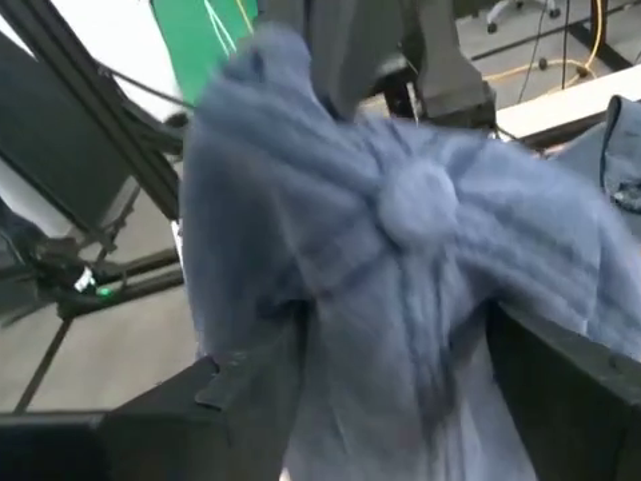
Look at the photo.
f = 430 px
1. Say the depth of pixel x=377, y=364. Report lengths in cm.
9.6
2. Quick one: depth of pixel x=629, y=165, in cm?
45.5
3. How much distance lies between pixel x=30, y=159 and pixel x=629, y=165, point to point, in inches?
113.0
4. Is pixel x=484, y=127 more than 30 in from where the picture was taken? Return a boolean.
False
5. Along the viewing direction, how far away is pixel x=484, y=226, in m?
0.095
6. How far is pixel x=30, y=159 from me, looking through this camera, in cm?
253.3
